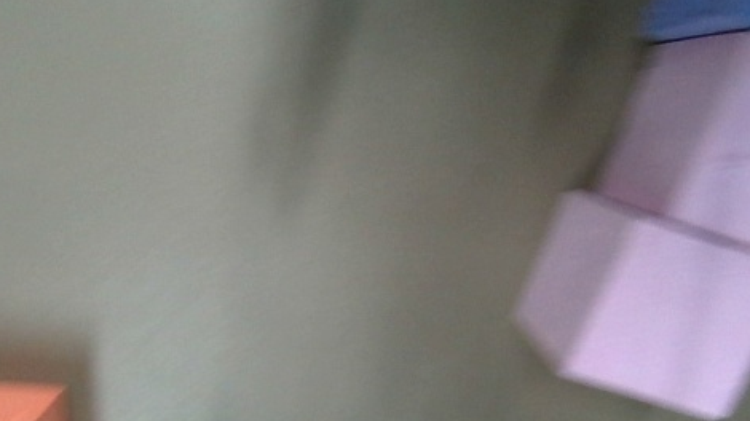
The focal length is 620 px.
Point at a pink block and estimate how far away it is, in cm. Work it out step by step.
Pixel: (648, 310)
Endpoints: (626, 394), (682, 225)
Apparent size = sqrt((682 - 626)**2 + (394 - 225)**2) = 178 px
Real size ~ 6.2 cm
Distance from the camera = focal length * real size / apparent size = 620 * 6.2 / 178 = 21.6 cm
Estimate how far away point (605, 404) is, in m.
0.283
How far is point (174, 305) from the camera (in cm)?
28.1
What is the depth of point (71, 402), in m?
0.298
